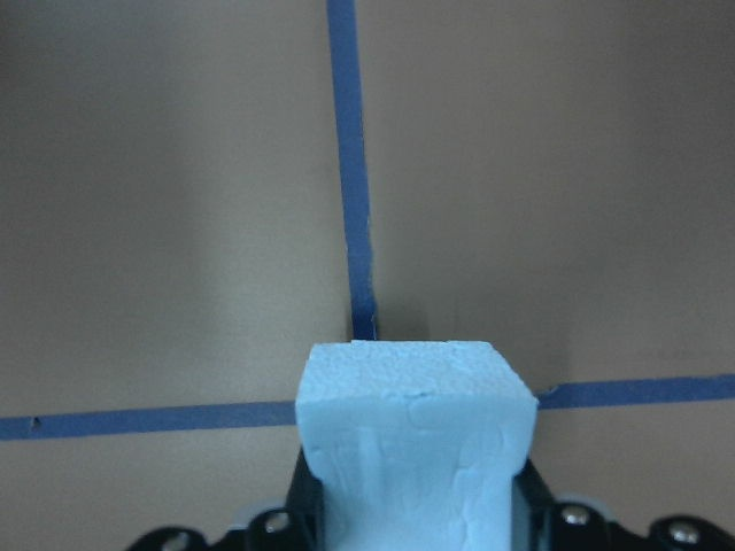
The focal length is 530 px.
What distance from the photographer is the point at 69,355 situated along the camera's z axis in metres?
0.213

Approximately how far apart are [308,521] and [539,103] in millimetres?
154

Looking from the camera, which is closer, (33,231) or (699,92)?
(699,92)

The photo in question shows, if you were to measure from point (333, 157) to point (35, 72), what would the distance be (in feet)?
0.383

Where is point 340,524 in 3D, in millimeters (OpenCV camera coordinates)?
(-8, 66, 141)

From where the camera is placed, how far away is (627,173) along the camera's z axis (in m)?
0.190

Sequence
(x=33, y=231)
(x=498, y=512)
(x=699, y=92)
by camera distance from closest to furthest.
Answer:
(x=498, y=512), (x=699, y=92), (x=33, y=231)

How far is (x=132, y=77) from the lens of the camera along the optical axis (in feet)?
0.646

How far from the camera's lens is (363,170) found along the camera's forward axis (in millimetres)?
196

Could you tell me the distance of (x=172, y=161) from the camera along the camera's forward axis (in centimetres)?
20.0

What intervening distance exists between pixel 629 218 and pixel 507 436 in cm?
10.4

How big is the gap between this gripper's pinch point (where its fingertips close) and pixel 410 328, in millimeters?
57

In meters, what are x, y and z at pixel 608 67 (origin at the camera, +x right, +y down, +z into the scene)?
(0.083, -0.073, 0.186)

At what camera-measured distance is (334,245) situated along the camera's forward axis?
7.88 inches

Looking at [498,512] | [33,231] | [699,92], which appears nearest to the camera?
[498,512]

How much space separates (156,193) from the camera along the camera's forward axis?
0.662 feet

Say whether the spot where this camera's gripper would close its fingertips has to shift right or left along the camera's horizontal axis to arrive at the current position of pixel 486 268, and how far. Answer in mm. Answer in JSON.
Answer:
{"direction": "right", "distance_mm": 31}

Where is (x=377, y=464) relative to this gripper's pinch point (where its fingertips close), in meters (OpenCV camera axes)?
(-0.010, -0.009, -0.021)

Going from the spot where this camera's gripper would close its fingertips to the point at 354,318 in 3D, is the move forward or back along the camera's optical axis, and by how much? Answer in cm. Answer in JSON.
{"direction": "forward", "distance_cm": 4.3}

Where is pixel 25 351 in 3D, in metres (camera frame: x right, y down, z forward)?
(-0.138, 0.031, 0.214)

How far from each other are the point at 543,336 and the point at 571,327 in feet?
0.035

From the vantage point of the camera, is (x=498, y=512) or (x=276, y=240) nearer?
(x=498, y=512)

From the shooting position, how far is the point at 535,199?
0.193 meters

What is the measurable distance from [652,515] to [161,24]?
0.262 metres

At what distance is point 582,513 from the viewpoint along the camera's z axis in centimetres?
11.0

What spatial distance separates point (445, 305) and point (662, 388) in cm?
8.7
